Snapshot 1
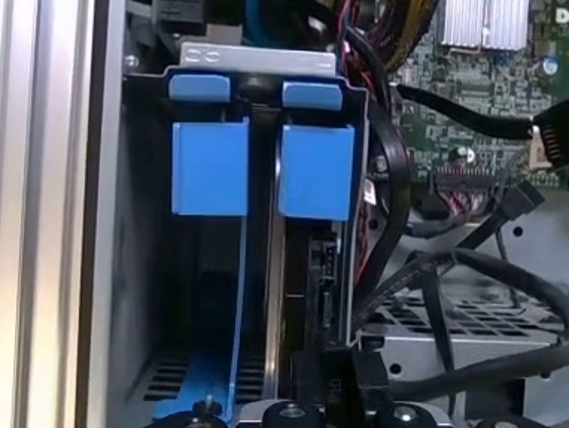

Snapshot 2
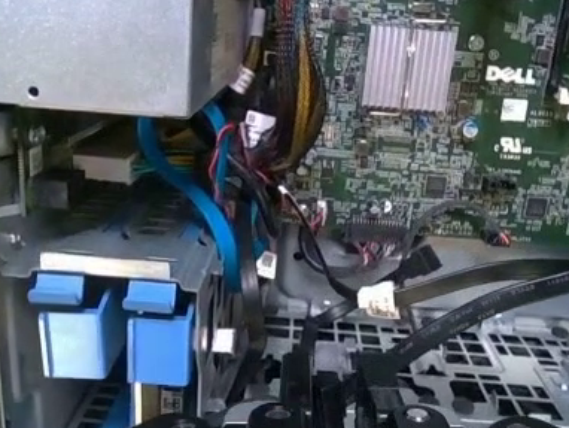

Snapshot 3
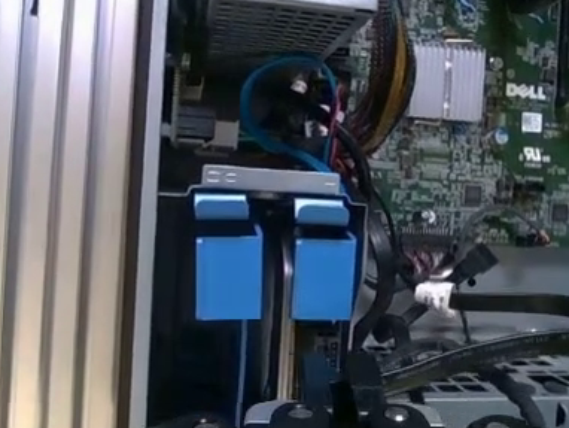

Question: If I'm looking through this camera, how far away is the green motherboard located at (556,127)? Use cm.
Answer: 34.9

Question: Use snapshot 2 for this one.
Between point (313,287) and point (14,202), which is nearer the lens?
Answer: point (14,202)

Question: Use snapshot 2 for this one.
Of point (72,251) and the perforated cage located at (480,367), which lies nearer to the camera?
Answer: point (72,251)

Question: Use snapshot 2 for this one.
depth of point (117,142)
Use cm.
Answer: 24.9

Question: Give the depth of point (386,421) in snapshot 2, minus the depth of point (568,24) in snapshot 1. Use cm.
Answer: -18.6

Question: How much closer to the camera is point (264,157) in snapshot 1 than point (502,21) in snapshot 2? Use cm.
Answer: 11.6

